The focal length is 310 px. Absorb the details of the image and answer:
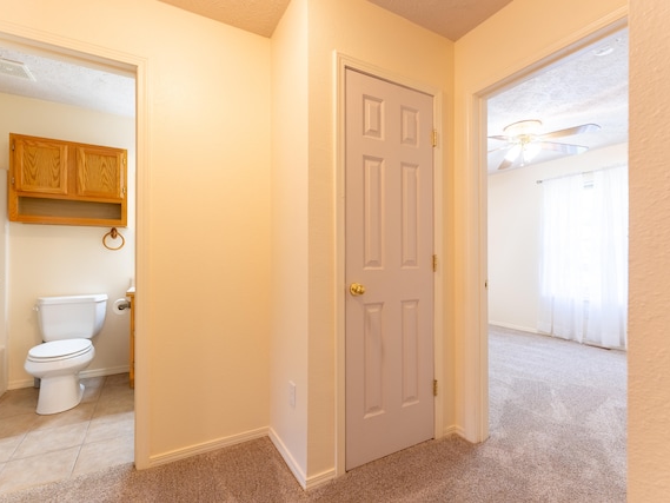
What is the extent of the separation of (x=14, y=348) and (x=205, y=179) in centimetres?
235

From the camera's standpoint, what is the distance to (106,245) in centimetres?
280

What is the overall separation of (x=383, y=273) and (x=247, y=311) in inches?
32.7

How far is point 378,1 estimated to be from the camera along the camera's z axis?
5.46ft

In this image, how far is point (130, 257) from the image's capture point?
114 inches

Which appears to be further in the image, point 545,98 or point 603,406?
point 545,98

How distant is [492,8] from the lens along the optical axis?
68.7 inches

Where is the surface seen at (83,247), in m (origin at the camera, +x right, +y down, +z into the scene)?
(-2.26, -0.03, 2.71)

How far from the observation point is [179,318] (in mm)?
1653

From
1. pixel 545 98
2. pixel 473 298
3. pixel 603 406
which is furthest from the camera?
pixel 545 98

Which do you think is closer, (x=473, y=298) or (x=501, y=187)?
(x=473, y=298)

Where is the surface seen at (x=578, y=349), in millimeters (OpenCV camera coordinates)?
(2905, 1168, 3805)

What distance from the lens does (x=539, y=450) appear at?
1.78 meters

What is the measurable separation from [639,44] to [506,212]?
507 centimetres

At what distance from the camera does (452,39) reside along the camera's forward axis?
1.97m

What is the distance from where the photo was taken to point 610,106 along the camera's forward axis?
287 cm

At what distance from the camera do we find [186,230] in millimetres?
1678

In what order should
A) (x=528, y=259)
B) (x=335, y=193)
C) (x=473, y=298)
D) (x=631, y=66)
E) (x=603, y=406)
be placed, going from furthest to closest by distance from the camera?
1. (x=528, y=259)
2. (x=603, y=406)
3. (x=473, y=298)
4. (x=335, y=193)
5. (x=631, y=66)

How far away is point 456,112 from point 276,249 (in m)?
1.40

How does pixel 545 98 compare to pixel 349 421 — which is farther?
pixel 545 98

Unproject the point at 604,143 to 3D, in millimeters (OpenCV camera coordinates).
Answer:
(3233, -1301, 3838)

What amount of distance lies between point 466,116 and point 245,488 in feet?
7.59

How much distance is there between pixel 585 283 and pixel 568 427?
278cm
